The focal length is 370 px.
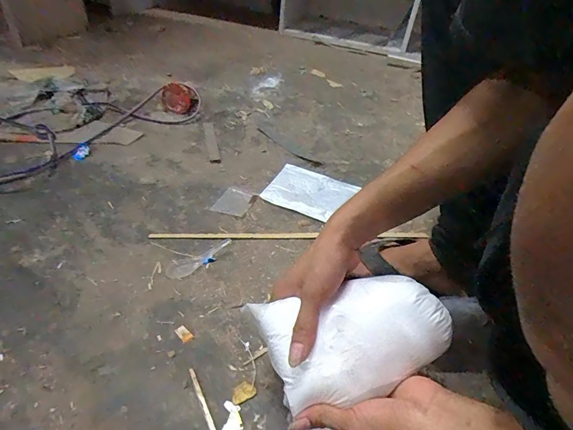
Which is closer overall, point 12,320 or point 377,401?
point 377,401

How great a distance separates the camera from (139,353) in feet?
1.41

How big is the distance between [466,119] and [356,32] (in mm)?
1433

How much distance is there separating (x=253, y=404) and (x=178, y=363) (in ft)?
0.32

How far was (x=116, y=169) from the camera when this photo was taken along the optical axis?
719 millimetres

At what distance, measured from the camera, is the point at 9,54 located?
4.320 feet

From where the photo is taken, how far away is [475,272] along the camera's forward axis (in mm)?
453

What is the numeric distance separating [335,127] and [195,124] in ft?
1.14

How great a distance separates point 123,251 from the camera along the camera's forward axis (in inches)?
21.43

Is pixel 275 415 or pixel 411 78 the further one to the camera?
pixel 411 78

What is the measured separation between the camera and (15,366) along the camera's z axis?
409mm

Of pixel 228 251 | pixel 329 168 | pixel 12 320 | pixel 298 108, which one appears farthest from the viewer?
pixel 298 108

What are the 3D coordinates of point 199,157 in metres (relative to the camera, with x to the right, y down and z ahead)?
(-0.181, -0.120, 0.767)

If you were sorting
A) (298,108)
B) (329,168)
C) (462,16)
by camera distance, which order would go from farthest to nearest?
(298,108) → (329,168) → (462,16)

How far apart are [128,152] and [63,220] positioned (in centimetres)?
22.1

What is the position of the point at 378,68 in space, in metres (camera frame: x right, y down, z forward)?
(0.322, -0.511, 1.292)

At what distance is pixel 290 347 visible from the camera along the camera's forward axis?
335 millimetres

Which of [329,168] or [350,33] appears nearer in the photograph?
[329,168]

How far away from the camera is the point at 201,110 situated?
908 millimetres

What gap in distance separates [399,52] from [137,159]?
1128 millimetres

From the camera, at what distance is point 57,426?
14.43 inches

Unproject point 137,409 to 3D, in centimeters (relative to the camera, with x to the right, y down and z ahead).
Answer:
(-15.5, 20.2, 38.4)

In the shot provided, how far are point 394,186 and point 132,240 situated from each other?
1.333 feet
